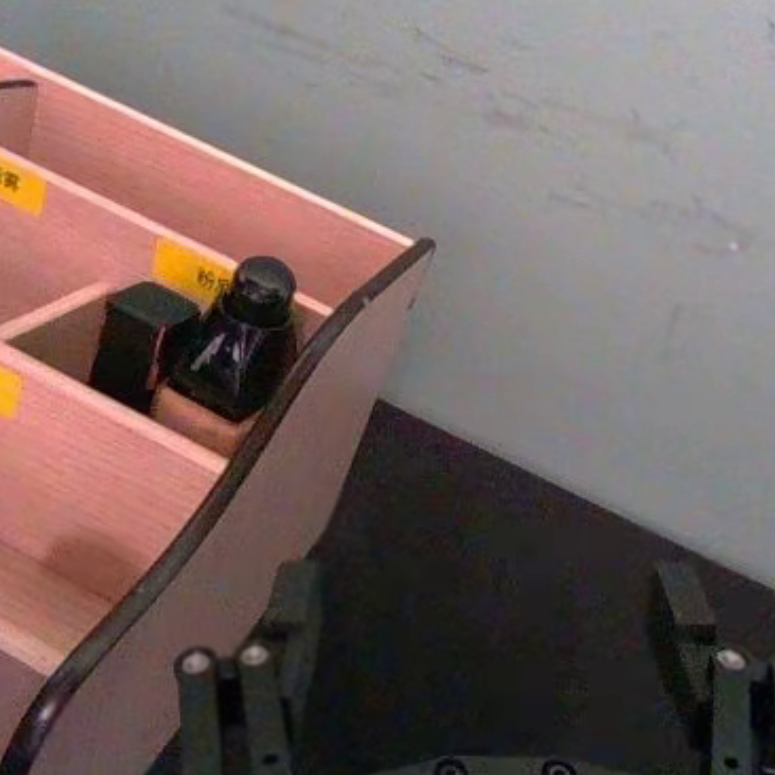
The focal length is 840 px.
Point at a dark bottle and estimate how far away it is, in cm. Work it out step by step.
Pixel: (244, 348)
Endpoints: (208, 408), (288, 270)
Size in the image = √((288 − 208)² + (408 − 270)²) = 160 px
True size ≈ 4.2 cm
Distance = focal length × true size ÷ size in the image = 840 × 4.2 ÷ 160 = 22.1 cm
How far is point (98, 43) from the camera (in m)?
0.439
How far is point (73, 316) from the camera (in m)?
0.252
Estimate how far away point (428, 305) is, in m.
0.439
